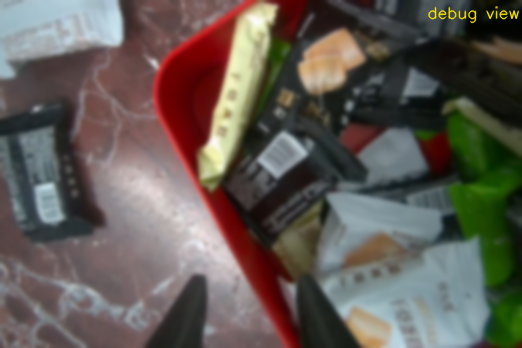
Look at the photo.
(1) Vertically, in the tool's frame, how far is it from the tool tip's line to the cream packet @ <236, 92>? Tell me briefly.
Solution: 6.4cm up in the wrist view.
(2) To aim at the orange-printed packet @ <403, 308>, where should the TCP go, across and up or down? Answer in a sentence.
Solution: Go 6.8cm to the right and 1.7cm down.
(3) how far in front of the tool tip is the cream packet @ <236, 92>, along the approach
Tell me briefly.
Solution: 4.1cm ahead.
